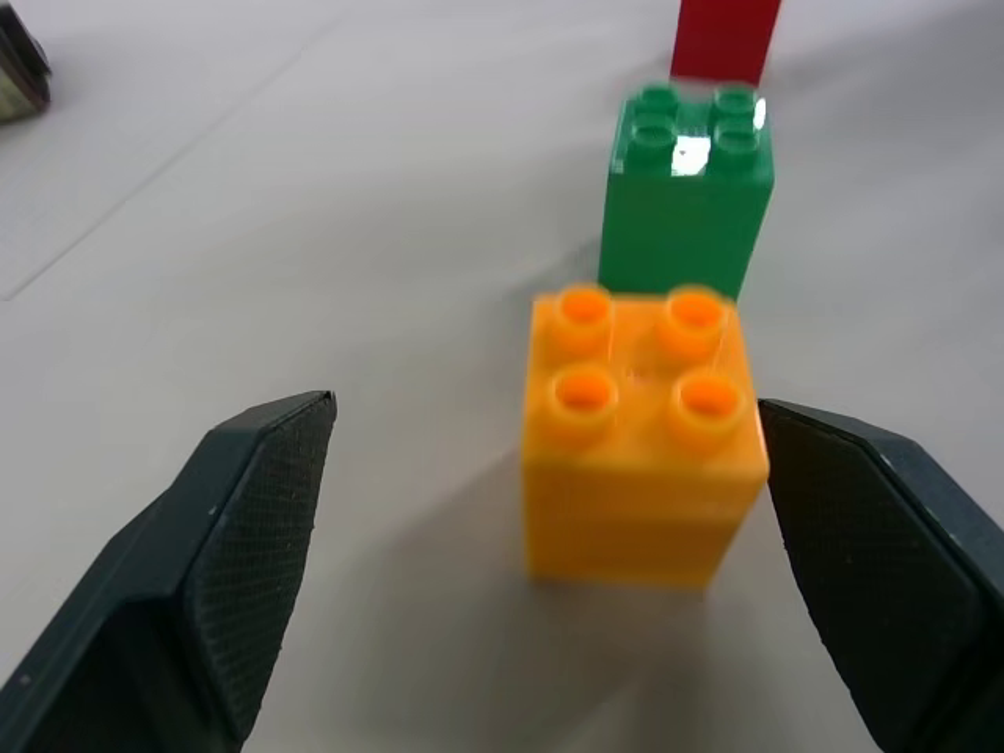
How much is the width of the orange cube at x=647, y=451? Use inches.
~1.2 inches
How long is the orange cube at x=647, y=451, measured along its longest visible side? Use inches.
~1.8 inches
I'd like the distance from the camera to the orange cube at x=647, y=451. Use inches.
~3.1 inches
